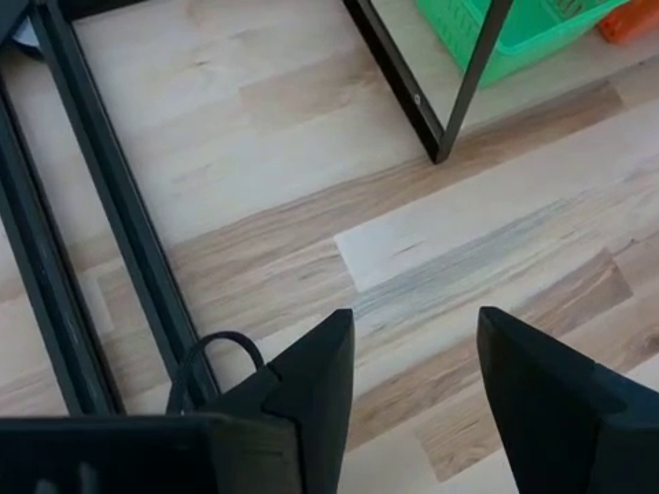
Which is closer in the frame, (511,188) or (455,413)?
(455,413)

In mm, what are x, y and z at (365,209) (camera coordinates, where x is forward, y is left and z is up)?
(320, -27, 27)

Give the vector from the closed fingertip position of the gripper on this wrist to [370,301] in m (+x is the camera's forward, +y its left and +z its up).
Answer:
(0.196, -0.007, -0.017)

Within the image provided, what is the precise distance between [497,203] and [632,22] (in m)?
0.153

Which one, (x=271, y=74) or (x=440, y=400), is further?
(x=271, y=74)

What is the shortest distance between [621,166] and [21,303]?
0.440 m

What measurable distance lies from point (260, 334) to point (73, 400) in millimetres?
110

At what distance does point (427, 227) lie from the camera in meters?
0.318

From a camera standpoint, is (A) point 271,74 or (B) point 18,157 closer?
(B) point 18,157

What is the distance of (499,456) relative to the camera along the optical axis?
28.1 centimetres

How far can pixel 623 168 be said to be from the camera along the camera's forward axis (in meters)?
0.334

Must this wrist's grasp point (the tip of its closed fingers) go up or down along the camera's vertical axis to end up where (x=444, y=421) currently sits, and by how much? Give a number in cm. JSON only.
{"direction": "down", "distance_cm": 9.5}

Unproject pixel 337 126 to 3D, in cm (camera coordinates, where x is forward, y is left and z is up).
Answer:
(33.5, -0.6, 9.0)

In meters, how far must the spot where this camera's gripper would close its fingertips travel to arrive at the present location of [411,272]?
0.205

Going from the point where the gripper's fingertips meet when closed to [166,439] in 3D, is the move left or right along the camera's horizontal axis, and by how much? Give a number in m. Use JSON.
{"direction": "left", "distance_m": 0.034}

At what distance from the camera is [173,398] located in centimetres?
27.5

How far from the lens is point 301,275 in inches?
12.10

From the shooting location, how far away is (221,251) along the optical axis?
0.310m

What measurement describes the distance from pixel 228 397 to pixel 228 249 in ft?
0.824

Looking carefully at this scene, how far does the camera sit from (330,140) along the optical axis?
332 millimetres

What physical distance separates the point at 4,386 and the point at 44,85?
8.05 inches

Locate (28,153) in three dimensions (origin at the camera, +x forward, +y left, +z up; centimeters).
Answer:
(31.7, 20.0, 6.3)

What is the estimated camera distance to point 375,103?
340mm

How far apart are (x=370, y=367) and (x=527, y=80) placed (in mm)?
226

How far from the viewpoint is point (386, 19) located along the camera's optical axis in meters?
0.307
